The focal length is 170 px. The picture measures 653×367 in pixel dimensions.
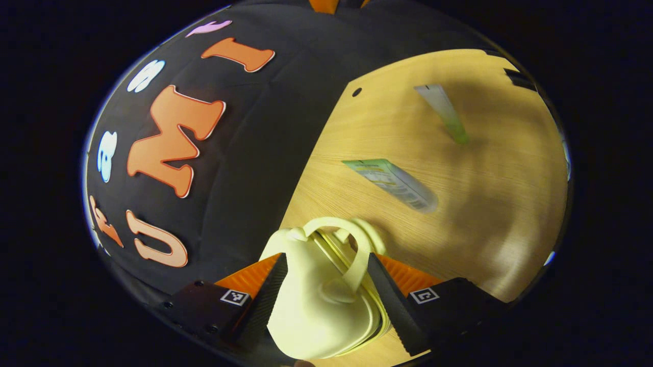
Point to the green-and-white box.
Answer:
(392, 184)

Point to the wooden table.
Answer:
(500, 168)

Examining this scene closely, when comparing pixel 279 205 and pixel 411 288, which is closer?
pixel 411 288

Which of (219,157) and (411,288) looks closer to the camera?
(411,288)

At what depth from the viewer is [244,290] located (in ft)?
0.250

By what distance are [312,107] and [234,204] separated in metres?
0.599

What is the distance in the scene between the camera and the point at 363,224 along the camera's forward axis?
23.8 centimetres

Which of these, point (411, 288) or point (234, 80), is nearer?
point (411, 288)

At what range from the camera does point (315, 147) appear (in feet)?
2.386

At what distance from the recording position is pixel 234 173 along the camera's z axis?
57.4 centimetres

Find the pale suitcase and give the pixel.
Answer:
(322,301)

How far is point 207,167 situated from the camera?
501 millimetres

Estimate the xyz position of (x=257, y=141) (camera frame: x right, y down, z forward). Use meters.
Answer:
(-0.276, -0.208, 0.592)

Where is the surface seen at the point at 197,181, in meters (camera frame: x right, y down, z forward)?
(-0.496, -0.024, 0.489)

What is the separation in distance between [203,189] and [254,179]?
0.731 ft

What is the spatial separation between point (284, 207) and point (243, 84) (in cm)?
65.5

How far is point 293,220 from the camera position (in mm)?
649

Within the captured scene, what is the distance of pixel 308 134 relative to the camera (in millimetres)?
698

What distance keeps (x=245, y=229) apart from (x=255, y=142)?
0.436 m

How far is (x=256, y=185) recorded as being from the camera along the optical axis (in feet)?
2.100
